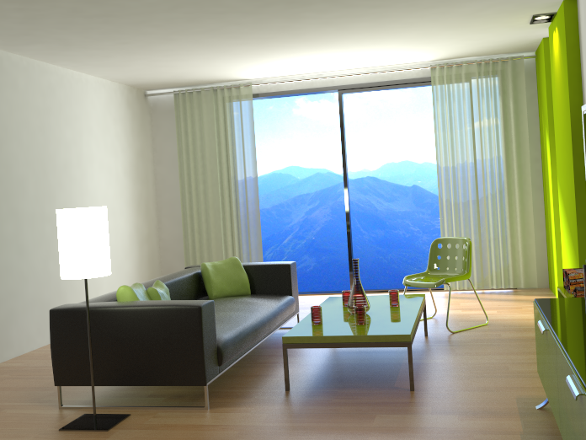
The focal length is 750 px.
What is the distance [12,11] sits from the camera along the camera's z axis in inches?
203

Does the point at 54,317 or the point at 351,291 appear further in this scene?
the point at 351,291

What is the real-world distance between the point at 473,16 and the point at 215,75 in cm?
325

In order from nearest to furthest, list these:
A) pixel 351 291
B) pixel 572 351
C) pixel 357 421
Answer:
pixel 572 351 → pixel 357 421 → pixel 351 291

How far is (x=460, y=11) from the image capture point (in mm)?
6049

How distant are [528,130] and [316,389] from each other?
15.9ft

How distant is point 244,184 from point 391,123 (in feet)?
21.4

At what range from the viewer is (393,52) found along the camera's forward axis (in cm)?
774

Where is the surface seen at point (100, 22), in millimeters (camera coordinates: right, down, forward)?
(-1462, -1501, 5622)

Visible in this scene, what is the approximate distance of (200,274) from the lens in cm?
662

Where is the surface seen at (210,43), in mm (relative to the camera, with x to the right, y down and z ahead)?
(-746, -1586, 6664)

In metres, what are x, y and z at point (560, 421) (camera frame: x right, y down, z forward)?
(1.11, 0.84, 3.14)

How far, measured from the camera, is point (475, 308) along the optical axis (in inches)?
290

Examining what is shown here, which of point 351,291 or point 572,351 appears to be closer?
point 572,351

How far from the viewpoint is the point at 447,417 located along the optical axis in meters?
4.03

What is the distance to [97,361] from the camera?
180 inches

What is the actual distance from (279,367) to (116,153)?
3.99m

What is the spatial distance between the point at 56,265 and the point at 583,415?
5.65 meters

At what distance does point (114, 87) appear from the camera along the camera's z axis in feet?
27.7

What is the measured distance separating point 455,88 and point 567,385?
603cm

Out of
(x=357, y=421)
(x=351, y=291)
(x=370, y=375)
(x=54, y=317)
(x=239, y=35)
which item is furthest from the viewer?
(x=239, y=35)

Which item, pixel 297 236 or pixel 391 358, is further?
pixel 297 236

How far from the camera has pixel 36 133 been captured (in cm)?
685
